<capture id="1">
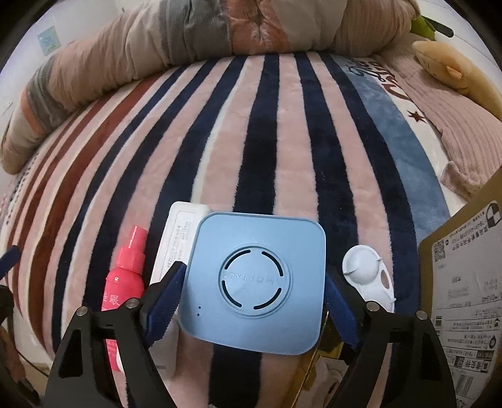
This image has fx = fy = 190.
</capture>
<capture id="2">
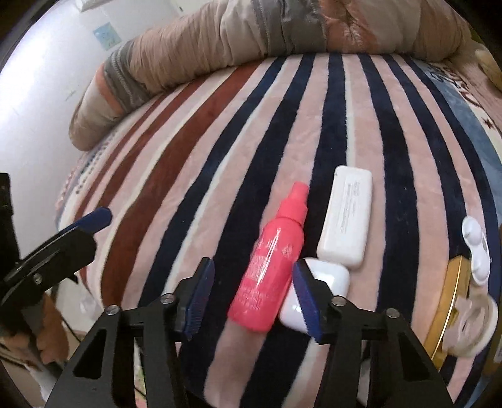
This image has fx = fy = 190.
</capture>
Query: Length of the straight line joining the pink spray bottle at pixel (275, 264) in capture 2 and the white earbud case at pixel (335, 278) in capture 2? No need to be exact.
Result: 40 mm
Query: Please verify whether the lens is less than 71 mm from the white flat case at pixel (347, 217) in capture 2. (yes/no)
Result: no
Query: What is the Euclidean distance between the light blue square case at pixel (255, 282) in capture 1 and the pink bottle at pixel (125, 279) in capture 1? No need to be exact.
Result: 94 mm
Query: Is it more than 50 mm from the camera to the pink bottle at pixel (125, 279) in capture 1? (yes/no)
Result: yes
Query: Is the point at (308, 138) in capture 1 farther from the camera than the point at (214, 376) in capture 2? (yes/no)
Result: yes
